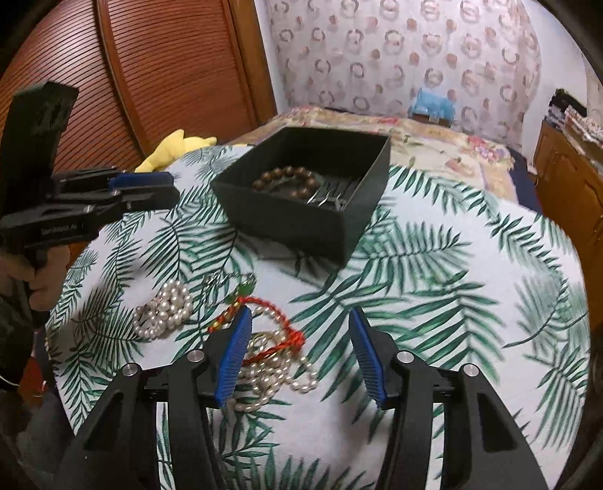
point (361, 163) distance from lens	9.0 in
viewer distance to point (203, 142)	27.5 in
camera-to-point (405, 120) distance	41.6 in
